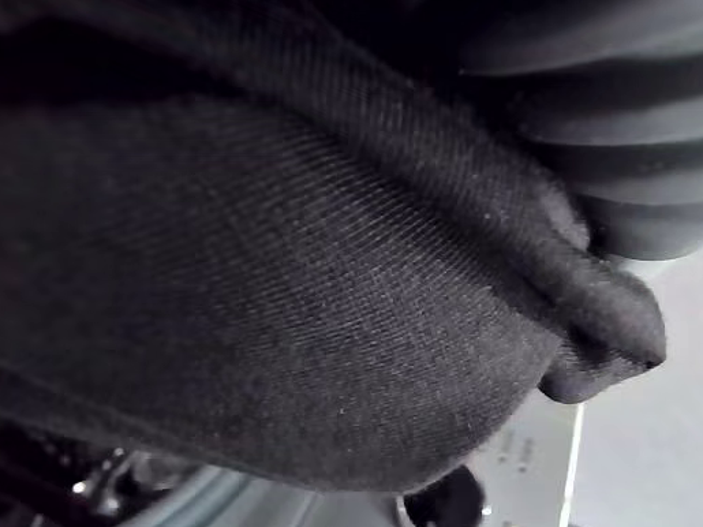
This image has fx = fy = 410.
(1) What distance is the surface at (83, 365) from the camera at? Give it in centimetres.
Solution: 5.3 centimetres
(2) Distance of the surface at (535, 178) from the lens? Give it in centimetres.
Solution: 6.1 centimetres
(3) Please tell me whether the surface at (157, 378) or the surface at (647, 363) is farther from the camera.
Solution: The surface at (647, 363)
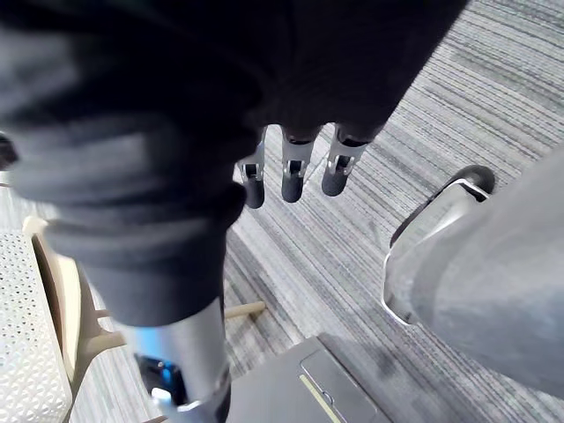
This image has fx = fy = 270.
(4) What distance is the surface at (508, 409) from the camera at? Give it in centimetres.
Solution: 42.1 centimetres
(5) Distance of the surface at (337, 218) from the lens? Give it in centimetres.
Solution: 59.5 centimetres
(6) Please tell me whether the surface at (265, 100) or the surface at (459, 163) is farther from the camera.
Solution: The surface at (459, 163)
